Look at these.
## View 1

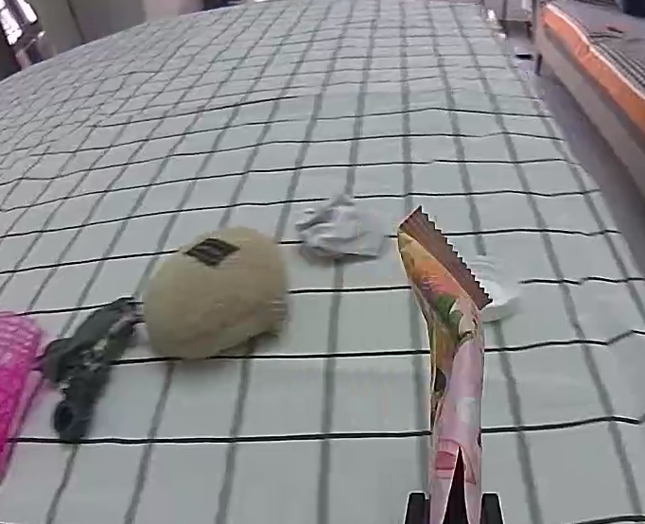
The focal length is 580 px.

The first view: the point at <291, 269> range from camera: 322 millimetres.
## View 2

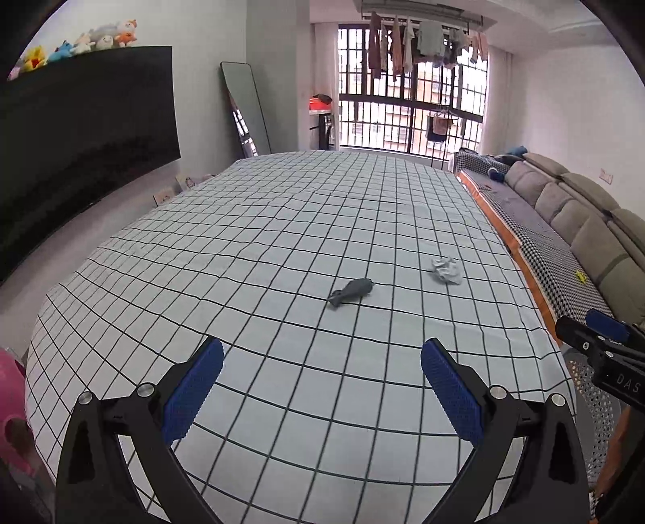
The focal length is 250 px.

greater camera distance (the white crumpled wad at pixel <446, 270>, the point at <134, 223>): The point at <134, 223>.
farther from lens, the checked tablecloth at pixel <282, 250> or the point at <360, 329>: The checked tablecloth at pixel <282, 250>.
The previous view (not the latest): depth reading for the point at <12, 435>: 250 millimetres.
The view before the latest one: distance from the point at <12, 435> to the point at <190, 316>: 113 millimetres.
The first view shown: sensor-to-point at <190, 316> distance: 253 millimetres.
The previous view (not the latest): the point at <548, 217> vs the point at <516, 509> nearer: The point at <516, 509>.
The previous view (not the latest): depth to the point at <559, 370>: 236 millimetres.
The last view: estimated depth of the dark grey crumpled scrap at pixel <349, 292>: 285 millimetres.
